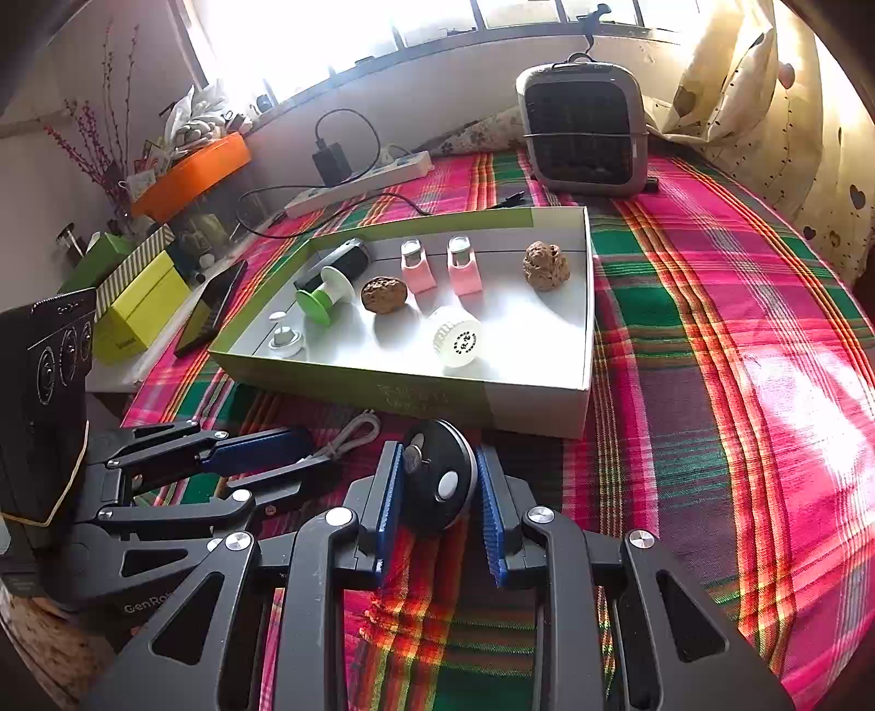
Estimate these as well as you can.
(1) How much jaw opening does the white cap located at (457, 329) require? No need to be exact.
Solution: 24 millimeters
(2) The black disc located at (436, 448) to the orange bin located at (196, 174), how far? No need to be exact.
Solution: 618 millimeters
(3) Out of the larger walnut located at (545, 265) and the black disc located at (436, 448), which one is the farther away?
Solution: The larger walnut
